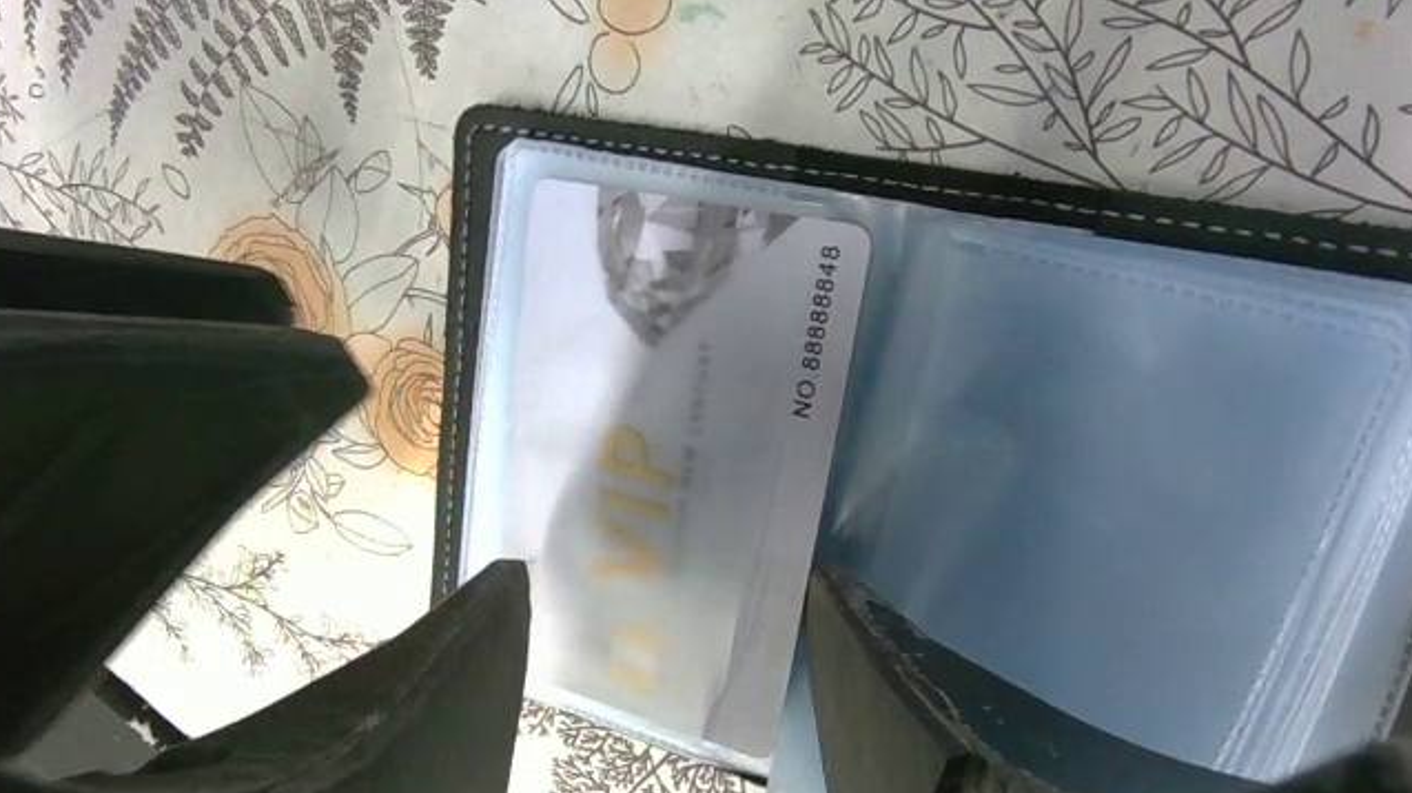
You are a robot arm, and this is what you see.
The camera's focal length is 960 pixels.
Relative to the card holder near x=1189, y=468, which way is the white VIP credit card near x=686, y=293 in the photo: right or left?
left
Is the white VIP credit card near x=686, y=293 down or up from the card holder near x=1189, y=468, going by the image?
up
